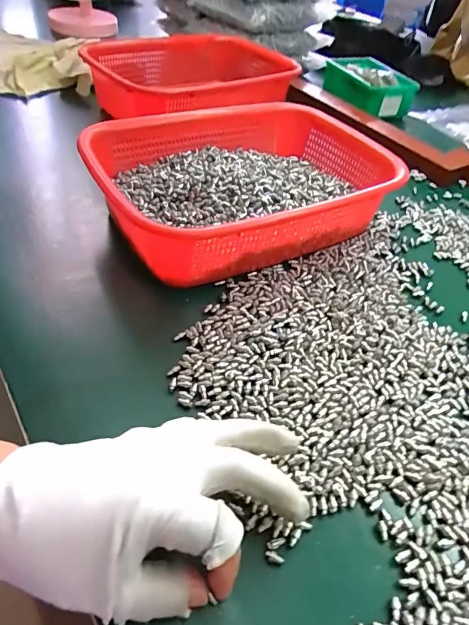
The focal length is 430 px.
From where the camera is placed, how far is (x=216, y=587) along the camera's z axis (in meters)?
0.20

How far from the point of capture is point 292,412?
287mm

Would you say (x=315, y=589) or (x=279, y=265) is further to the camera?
(x=279, y=265)

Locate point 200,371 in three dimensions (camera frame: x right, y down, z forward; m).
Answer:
(-0.024, 0.042, 0.302)

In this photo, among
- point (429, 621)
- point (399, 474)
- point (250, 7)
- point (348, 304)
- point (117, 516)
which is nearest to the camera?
point (117, 516)

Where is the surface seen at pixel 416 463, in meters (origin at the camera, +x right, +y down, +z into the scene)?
(0.115, 0.095, 0.269)

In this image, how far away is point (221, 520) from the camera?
188 mm

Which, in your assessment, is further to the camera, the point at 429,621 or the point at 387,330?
the point at 387,330

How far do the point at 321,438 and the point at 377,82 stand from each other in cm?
62.4

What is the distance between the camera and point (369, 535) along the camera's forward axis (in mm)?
242

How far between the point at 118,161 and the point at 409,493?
0.39 m

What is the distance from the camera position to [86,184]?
459mm

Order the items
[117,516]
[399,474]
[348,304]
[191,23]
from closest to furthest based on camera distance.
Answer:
1. [117,516]
2. [399,474]
3. [348,304]
4. [191,23]

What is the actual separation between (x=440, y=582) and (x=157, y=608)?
0.15 m

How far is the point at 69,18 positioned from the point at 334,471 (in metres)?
1.00

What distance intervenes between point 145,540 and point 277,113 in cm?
47.2

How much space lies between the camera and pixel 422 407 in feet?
0.99

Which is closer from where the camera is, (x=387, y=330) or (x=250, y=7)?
(x=387, y=330)

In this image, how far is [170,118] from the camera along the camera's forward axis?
0.45m

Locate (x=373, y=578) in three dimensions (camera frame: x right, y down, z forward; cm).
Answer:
(7.3, 14.1, 22.5)

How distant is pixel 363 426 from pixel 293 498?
0.09 metres

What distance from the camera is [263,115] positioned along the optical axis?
503mm

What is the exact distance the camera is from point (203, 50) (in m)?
0.71
